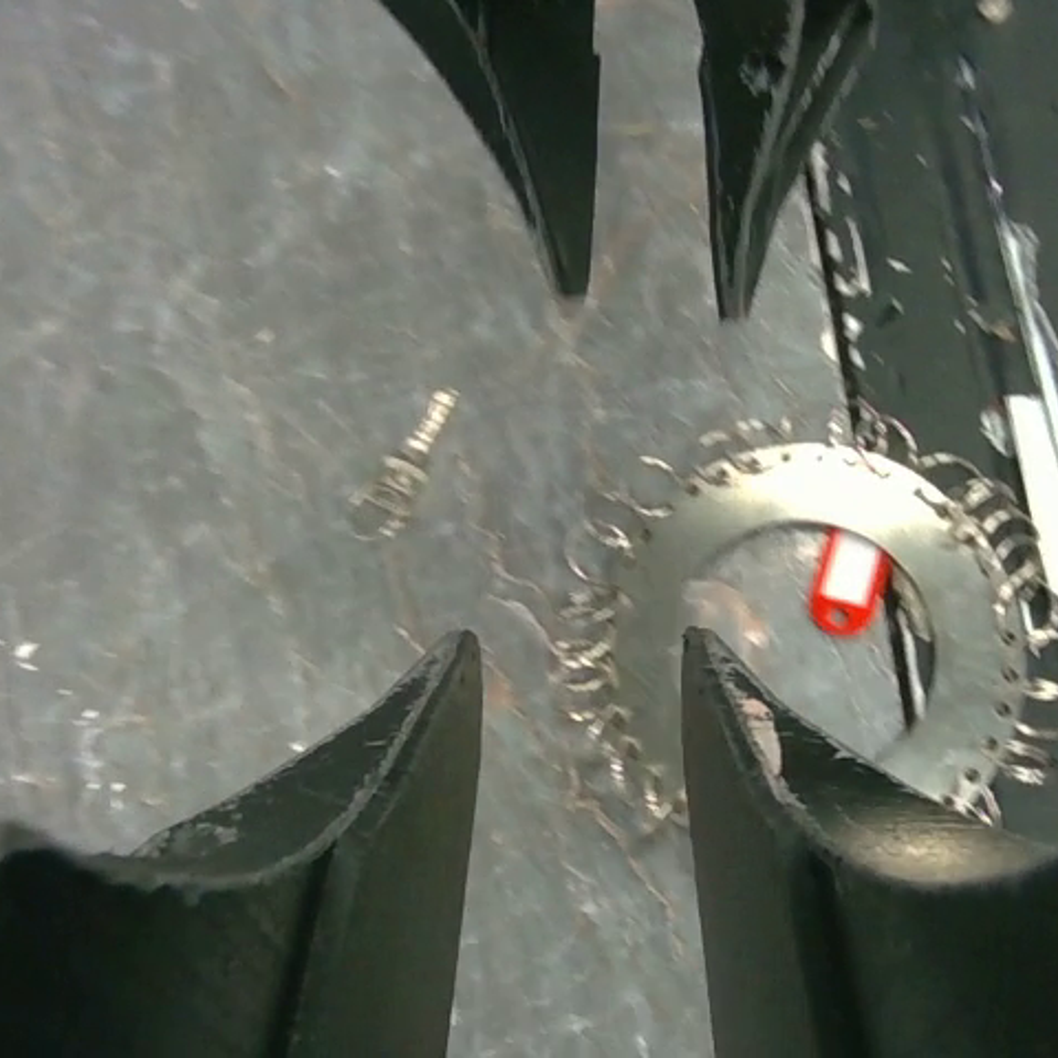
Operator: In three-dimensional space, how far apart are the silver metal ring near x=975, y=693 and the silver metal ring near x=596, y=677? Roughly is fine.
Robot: 5 inches
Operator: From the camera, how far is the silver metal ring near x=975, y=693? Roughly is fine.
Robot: 12 inches
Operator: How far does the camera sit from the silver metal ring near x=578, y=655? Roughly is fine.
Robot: 13 inches
